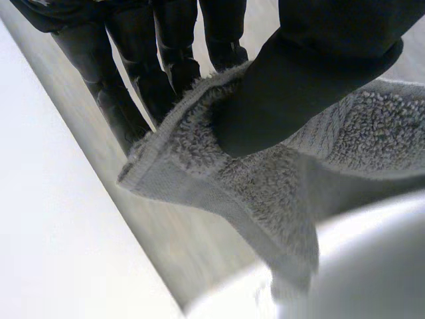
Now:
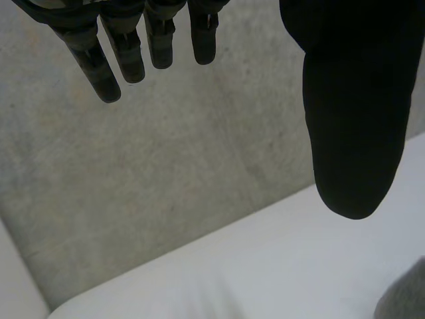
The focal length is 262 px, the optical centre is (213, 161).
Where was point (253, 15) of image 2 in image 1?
out of view
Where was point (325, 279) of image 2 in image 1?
out of view
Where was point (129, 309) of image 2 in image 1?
out of view
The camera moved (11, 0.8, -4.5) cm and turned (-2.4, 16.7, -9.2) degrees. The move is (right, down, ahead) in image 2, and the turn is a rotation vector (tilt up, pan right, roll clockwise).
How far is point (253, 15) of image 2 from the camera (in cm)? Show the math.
Match in image 1: out of view, so can't triangulate
Depth ~ 67.0 cm
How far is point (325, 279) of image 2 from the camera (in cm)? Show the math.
Match in image 1: out of view, so can't triangulate
Depth ~ 41.4 cm
